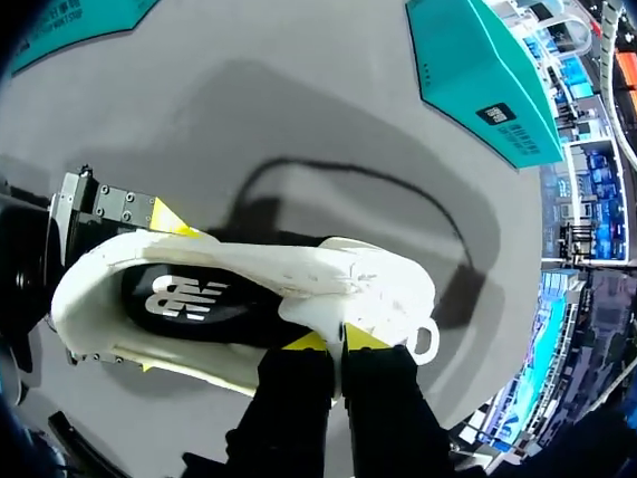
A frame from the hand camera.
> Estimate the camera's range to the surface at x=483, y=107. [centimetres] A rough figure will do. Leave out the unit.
25
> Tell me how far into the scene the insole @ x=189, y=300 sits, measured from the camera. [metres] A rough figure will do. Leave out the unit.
0.14
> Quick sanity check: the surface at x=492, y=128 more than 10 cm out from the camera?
yes
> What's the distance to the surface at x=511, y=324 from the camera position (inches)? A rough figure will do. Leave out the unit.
16
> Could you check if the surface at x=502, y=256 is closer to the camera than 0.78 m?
yes
